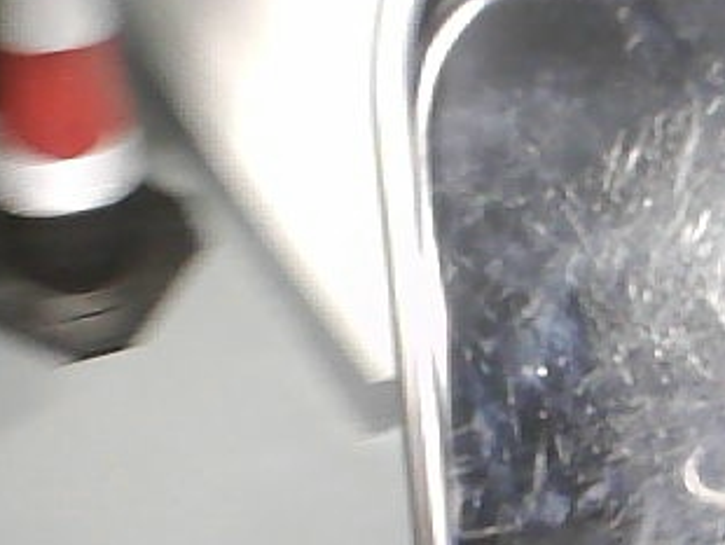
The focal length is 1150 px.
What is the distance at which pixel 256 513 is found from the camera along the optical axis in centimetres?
125.6

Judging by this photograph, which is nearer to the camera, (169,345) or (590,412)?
(590,412)

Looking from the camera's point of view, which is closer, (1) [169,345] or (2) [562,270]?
(2) [562,270]

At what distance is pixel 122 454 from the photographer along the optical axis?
4.174 feet

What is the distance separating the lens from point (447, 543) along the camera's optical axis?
11.0 cm

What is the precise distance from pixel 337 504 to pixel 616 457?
1.222 m

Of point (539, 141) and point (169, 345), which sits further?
point (169, 345)

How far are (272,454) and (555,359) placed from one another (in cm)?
120.1

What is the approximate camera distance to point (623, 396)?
0.156 meters

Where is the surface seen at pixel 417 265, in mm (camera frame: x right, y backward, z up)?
(6, -124, 1)

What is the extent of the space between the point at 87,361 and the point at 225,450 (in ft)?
0.900

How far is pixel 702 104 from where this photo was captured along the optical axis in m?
0.160

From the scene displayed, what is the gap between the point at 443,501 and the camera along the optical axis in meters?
0.117

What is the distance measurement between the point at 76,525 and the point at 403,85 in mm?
1126

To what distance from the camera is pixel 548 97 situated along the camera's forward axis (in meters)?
0.157

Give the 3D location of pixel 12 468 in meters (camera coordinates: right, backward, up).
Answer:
(-0.355, -1.200, -0.201)

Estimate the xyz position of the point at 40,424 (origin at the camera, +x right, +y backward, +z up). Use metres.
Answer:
(-0.341, -1.252, -0.162)

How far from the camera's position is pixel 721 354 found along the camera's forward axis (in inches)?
6.26

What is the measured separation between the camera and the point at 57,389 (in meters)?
1.426

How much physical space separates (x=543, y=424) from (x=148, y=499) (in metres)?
1.092
